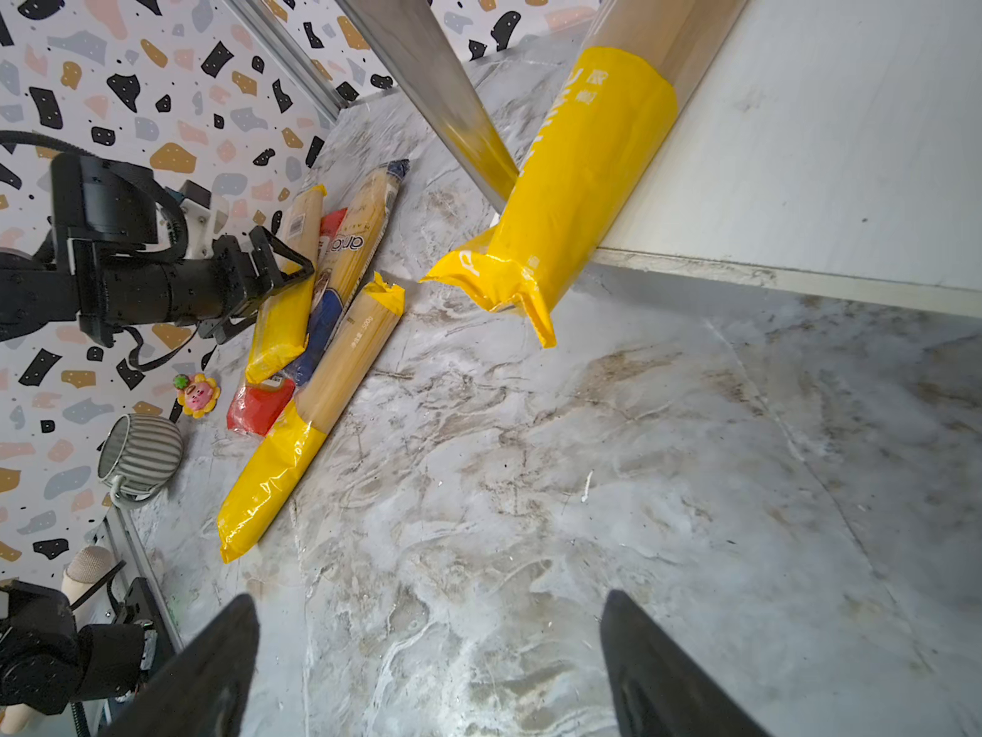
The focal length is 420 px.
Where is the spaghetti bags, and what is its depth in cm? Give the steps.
Location: (286, 456)
Edge pixels: (220, 552), (395, 286)
Span in the image = sqrt((395 - 220)^2 + (552 - 286)^2) = 318 px
Actual span: about 28.7 cm
Distance = focal length * actual span / span in the image = 420 * 28.7 / 318 = 37.9 cm
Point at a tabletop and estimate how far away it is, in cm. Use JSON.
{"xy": [553, 522], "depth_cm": 26.3}
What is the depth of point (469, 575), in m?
0.28
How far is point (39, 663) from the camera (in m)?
0.36
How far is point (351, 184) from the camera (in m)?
0.61
